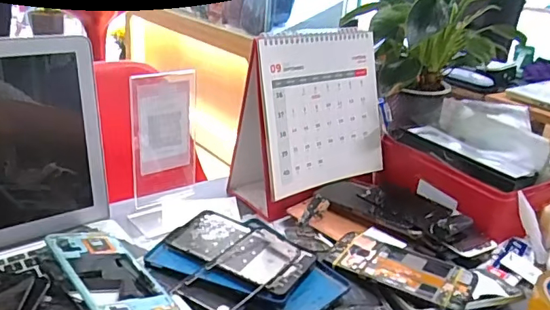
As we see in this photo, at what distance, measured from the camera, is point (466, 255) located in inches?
22.64

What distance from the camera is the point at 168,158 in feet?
1.991

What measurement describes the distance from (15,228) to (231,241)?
0.237 meters

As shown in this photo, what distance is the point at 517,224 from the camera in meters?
0.612

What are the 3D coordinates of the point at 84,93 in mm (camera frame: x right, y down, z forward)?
(-213, -69, 561)

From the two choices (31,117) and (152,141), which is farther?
(31,117)

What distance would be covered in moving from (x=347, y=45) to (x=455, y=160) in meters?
0.212

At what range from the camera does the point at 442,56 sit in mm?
790

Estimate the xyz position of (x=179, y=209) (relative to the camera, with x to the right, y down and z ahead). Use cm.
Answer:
(-12.4, 7.0, 65.1)

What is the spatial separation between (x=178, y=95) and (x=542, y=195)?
490mm

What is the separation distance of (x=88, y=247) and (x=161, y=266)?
0.079 m

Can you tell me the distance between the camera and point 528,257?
0.603m

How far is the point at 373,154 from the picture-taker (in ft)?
2.411

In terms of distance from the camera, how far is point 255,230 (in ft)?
1.843

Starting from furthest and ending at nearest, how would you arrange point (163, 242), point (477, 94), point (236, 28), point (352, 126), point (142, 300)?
point (236, 28)
point (477, 94)
point (352, 126)
point (163, 242)
point (142, 300)

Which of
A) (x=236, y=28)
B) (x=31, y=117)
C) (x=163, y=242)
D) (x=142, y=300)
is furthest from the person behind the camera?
(x=236, y=28)

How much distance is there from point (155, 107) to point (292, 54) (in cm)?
18.5

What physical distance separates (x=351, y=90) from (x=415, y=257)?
25.6 centimetres

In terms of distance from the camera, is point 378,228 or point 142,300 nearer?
point 142,300

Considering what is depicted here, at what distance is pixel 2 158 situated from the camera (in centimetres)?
89.2

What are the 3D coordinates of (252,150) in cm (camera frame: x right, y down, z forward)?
(-3.0, -0.6, 68.6)

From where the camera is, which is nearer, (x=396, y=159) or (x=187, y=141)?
(x=187, y=141)

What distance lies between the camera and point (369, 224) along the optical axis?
2.057 ft
